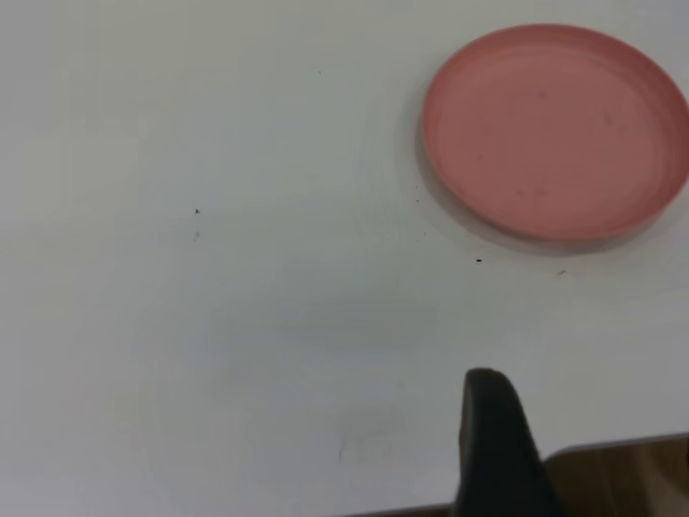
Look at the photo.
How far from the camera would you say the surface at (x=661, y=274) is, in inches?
17.8 in.
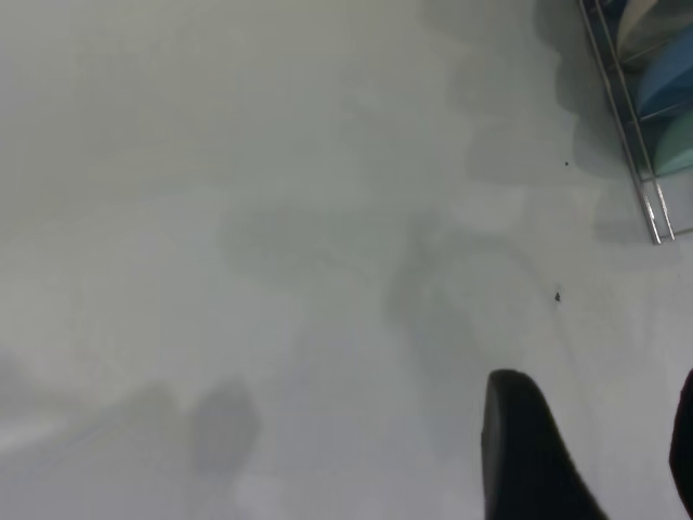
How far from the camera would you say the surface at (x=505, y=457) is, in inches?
3.7 in.
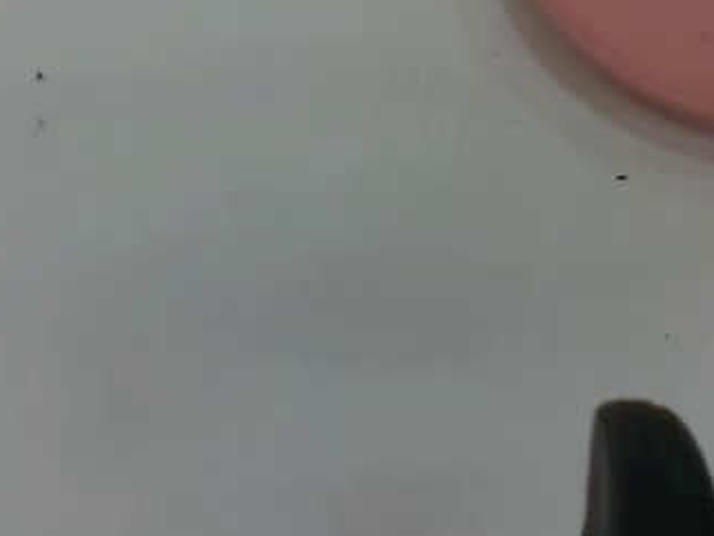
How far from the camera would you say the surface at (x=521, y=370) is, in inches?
17.2 in.
